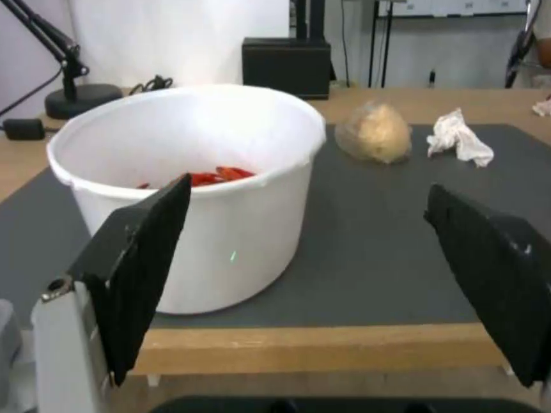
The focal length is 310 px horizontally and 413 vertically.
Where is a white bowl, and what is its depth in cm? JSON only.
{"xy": [156, 136], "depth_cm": 35.5}
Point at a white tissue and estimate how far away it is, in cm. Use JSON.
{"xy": [452, 133], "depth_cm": 47.0}
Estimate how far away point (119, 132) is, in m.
0.32
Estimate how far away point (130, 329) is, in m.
0.09
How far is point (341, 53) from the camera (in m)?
3.03
